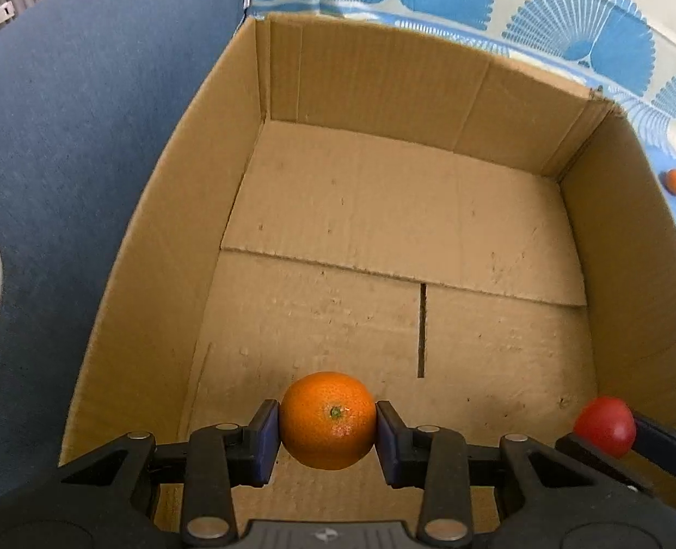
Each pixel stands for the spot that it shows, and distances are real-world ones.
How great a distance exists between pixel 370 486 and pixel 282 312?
11.2cm

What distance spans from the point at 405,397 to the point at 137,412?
143 mm

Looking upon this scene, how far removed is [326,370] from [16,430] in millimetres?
166

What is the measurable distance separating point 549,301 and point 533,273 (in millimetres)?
23

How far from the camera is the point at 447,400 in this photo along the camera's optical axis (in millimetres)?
221

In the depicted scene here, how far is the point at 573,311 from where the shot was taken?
0.257 m

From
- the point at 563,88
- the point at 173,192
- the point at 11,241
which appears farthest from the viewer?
the point at 563,88

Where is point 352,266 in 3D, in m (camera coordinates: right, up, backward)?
(0.009, 0.005, -0.256)

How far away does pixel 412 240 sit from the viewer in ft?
0.890

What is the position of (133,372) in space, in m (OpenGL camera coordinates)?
(-0.082, -0.038, -0.144)

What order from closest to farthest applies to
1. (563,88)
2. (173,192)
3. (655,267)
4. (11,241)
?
1. (11,241)
2. (173,192)
3. (655,267)
4. (563,88)

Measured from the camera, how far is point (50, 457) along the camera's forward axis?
138 millimetres

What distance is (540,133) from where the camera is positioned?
11.03 inches

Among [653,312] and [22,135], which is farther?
[653,312]

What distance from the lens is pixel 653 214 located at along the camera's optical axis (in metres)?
0.200

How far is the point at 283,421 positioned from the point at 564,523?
98 mm

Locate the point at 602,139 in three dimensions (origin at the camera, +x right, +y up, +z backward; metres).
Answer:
(0.206, 0.111, -0.255)

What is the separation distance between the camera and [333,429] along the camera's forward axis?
12.4 cm

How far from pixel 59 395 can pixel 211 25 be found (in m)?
0.329

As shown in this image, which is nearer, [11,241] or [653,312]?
[11,241]

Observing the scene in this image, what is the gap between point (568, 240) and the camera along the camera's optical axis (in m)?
0.286

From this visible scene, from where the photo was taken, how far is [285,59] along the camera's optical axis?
0.860 ft

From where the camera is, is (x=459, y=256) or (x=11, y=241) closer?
(x=11, y=241)
